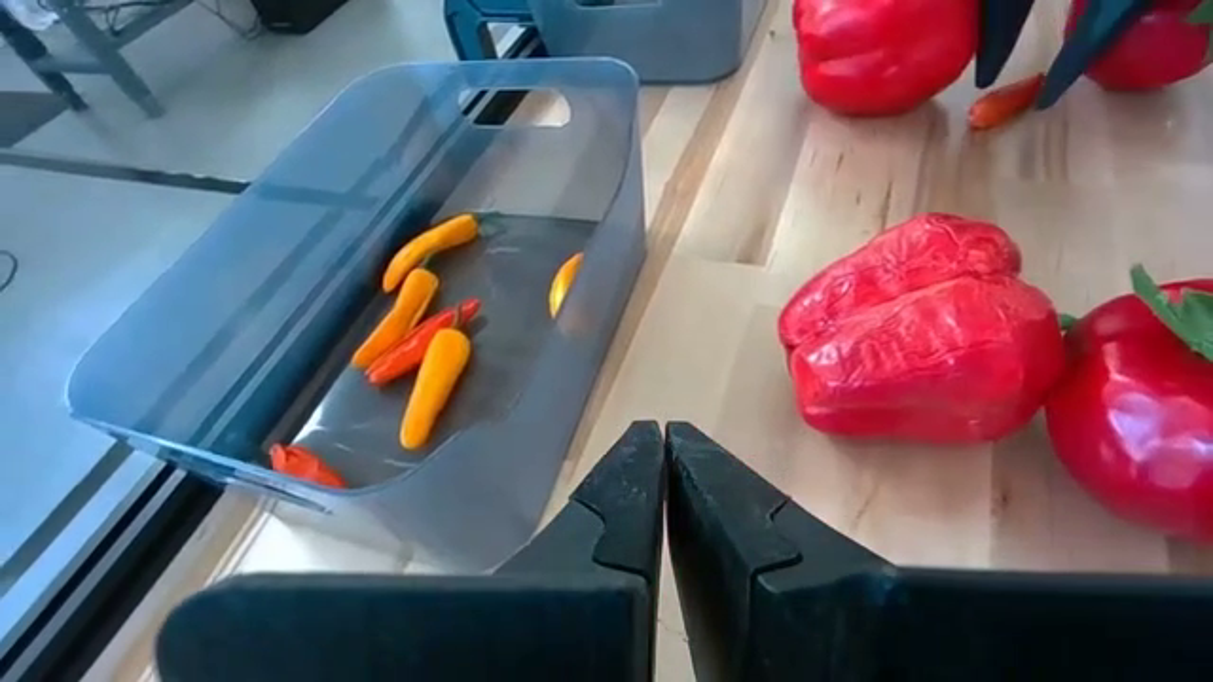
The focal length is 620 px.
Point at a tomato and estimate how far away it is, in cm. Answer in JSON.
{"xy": [1157, 398], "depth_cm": 14.6}
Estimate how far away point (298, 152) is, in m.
0.26
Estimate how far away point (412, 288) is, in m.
0.28
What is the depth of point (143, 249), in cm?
203.2
